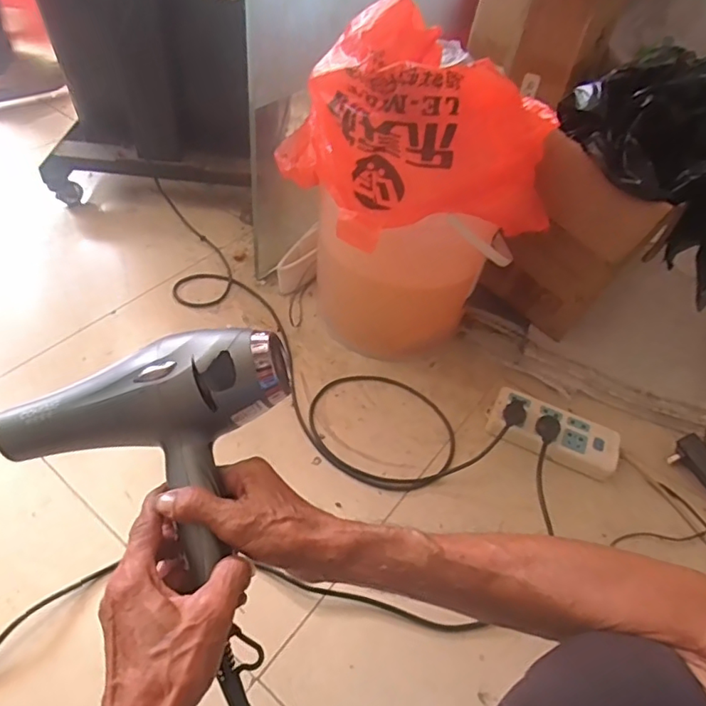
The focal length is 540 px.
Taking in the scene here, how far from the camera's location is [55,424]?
1.330 feet

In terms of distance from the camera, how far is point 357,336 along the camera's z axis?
0.872 meters

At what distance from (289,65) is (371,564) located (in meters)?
0.690

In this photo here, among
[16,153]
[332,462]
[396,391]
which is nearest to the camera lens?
[332,462]

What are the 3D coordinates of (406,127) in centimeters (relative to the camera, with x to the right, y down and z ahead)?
(5.6, -24.0, 57.5)

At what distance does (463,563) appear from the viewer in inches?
13.68

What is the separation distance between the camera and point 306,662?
59.1cm

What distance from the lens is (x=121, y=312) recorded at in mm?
906

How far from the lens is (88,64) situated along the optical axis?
0.952 meters

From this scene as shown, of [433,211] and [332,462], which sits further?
[332,462]

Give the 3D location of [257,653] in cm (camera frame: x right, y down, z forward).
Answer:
(-6.4, 20.1, 36.2)

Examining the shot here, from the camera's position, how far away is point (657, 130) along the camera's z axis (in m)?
0.734

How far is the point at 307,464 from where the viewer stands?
752 millimetres

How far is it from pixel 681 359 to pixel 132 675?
3.074ft

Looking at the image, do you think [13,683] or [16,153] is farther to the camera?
[16,153]

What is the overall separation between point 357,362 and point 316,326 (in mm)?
101

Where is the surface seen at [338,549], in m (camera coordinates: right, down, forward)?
(-0.010, 0.130, 0.360)

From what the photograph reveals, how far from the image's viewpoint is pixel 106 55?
2.975ft

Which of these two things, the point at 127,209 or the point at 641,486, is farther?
the point at 127,209

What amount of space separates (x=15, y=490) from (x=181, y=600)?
0.488 metres

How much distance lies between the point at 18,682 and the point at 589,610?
1.865 feet

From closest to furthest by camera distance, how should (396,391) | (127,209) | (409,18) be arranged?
(409,18) → (396,391) → (127,209)

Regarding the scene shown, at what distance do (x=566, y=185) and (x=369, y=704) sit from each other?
68.6cm
